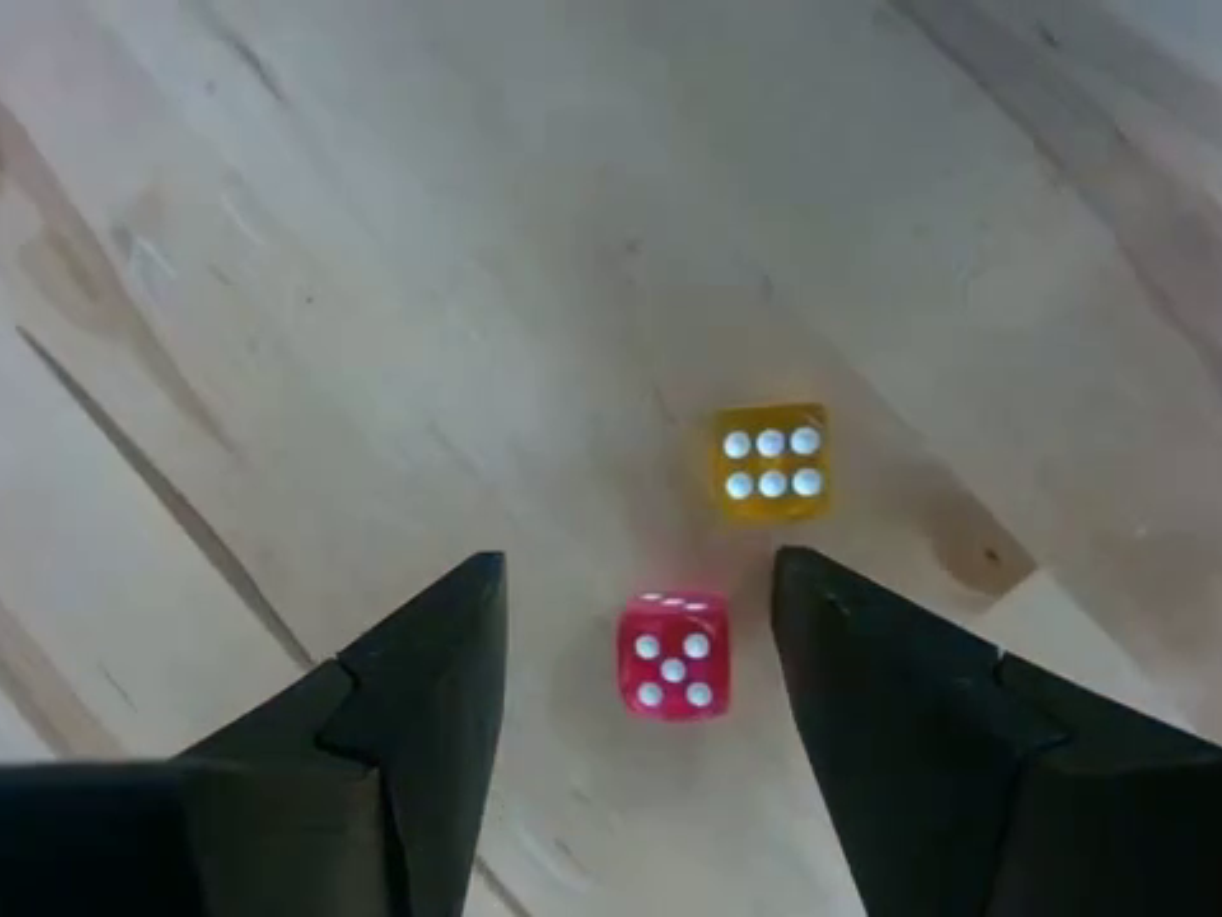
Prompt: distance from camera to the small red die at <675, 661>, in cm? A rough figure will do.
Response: About 10 centimeters from the camera.

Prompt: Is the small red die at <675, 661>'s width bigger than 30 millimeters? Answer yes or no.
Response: No.

